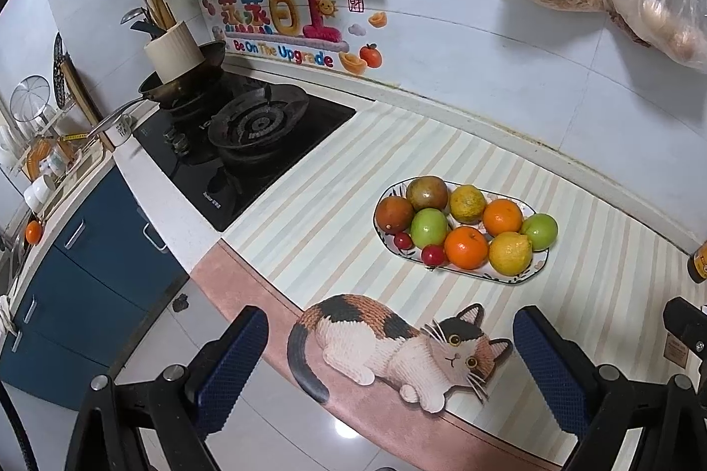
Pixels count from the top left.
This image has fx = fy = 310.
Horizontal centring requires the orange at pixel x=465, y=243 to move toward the left.
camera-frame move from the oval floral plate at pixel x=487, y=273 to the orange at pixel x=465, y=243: 0.038 m to the left, 0.044 m up and 0.015 m back
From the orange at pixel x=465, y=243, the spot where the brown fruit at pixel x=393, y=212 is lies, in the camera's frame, 0.097 m to the left, 0.043 m up and 0.026 m forward.
